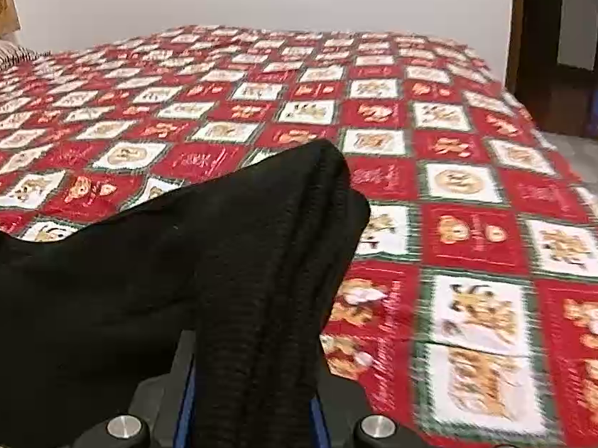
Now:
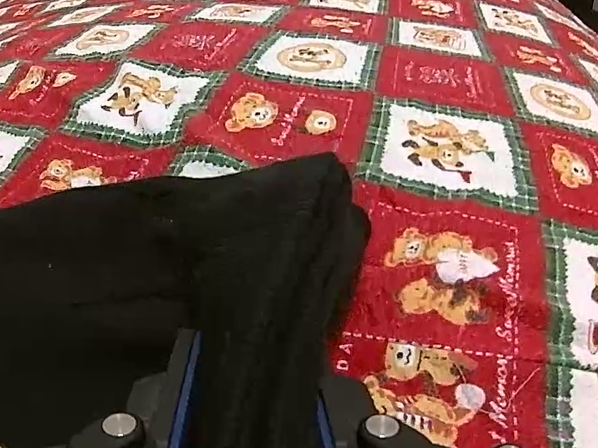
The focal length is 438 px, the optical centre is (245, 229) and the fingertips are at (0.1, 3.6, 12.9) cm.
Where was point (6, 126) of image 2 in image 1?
[69, 222]
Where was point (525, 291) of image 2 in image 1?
[402, 306]
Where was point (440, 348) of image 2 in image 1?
[345, 336]
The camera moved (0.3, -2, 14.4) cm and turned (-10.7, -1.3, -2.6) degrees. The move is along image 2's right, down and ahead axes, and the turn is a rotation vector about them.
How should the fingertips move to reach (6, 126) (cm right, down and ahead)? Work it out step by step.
In image 1: (69, 222)
Lens distortion: too large to triangulate
Depth ~ 27.1 cm
Right of the camera ~ -17.0 cm
Down from the camera ~ -7.3 cm
Offset = (right, down, depth) - fingertips = (-17.0, -7.3, 27.1) - (0.1, 3.6, 12.9) = (-17.1, -10.9, 14.2) cm
If I closed now, would that point be between the fingertips? no
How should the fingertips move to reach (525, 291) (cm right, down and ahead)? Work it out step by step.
In image 1: (402, 306)
Lens distortion: too large to triangulate
Depth ~ 14.8 cm
Right of the camera ~ 11.2 cm
Down from the camera ~ 2.5 cm
Offset = (right, down, depth) - fingertips = (11.2, 2.5, 14.8) - (0.1, 3.6, 12.9) = (11.1, -1.1, 1.9) cm
If I closed now, would that point be between the fingertips? no
